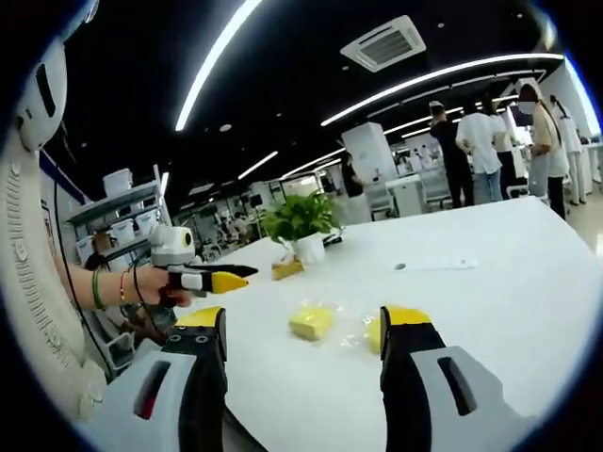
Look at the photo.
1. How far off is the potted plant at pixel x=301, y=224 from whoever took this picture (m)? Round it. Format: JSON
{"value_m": 0.86}
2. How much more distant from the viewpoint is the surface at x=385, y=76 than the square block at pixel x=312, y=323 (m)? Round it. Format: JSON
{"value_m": 2.27}
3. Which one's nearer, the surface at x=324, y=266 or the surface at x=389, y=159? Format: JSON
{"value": "surface at x=324, y=266"}
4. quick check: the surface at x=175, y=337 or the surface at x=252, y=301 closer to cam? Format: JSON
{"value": "surface at x=175, y=337"}
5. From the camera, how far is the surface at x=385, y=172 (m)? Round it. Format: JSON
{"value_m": 5.12}
